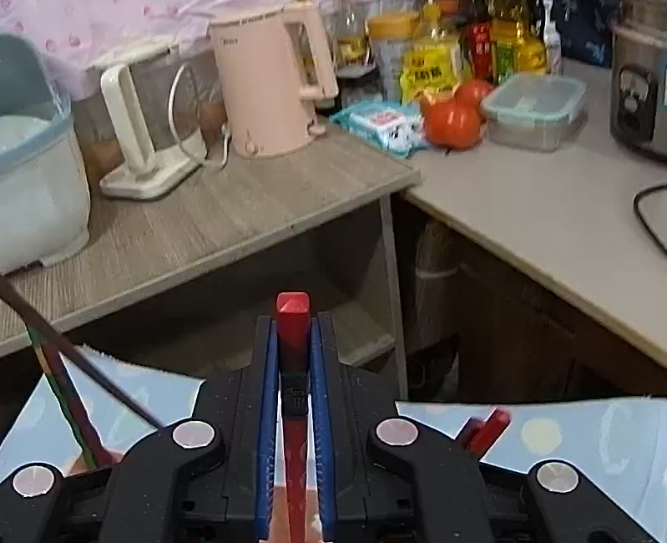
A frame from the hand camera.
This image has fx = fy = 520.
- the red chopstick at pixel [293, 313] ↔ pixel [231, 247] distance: 52.7 centimetres
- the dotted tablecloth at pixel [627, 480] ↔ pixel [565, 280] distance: 24.2 centimetres
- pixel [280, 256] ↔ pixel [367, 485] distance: 107.8 centimetres
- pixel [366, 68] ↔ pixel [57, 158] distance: 60.2 centimetres
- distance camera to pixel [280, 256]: 114.6 centimetres
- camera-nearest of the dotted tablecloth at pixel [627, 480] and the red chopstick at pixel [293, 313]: the red chopstick
